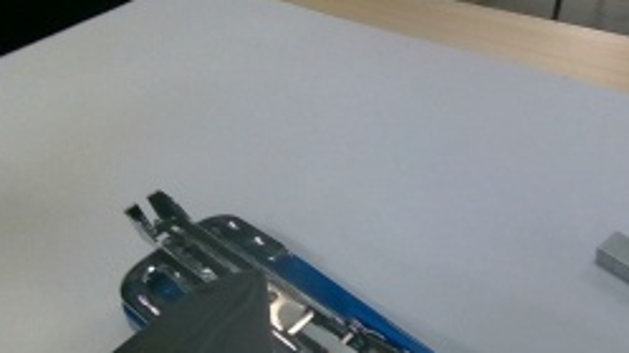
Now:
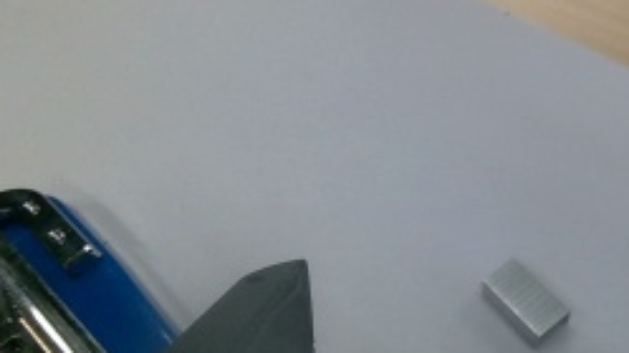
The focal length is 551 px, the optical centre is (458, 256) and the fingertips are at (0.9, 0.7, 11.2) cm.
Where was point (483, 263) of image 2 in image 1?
[593, 236]
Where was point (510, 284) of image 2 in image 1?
[619, 248]
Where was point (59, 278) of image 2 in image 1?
[272, 266]
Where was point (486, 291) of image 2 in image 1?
[600, 253]
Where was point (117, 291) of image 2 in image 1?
[314, 278]
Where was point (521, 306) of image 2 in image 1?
out of view
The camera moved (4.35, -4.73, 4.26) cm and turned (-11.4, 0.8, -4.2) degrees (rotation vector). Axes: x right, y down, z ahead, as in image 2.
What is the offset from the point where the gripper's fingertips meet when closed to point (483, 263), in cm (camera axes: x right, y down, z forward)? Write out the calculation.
In image 1: (593, 236)
Lens distortion: small
Corrected for the turn = (593, 236) rotated by (11.4, -0.8, 4.2) degrees = (593, 134)
Parallax in y = 134 - 263 = -129 px
Pixels from centre = 134 - 256 = -122 px
Depth = (focal length * move down - pixels from centre * move ahead) / parallax = (551 * (-4.73) - (-122) * 4.26) / (-129) = (-2606.23 - (-519.72)) / (-129) = -2086.51 / (-129) = 16.2 cm
Right of the camera = (x - centre x) * depth / focal length = (483 - 458) * 16.2 / 551 = 0.7 cm
Down from the camera = (y - centre y) * depth / focal length = (263 - 256) * 16.2 / 551 = 0.2 cm
From the fingertips = (right, down, depth) - fingertips = (0.7, 0.2, 16.2) - (0.9, 0.7, 11.2) = (-0.2, -0.5, 5.0) cm
Would closing now pinch that exact spot? no
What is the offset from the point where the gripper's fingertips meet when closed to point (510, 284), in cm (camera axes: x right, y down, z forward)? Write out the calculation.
In image 1: (619, 248)
Lens distortion: small
Corrected for the turn = (619, 248) rotated by (11.4, -0.8, 4.2) degrees = (618, 149)
Parallax in y = 149 - 284 = -135 px
Pixels from centre = 149 - 256 = -107 px
Depth = (focal length * move down - pixels from centre * move ahead) / parallax = (551 * (-4.73) - (-107) * 4.26) / (-135) = (-2606.23 - (-455.82)) / (-135) = -2150.41 / (-135) = 15.9 cm
Right of the camera = (x - centre x) * depth / focal length = (510 - 458) * 15.9 / 551 = 1.5 cm
Down from the camera = (y - centre y) * depth / focal length = (284 - 256) * 15.9 / 551 = 0.8 cm
From the fingertips = (right, down, depth) - fingertips = (1.5, 0.8, 15.9) - (0.9, 0.7, 11.2) = (0.6, 0.1, 4.7) cm
Would closing now pinch that exact spot? no
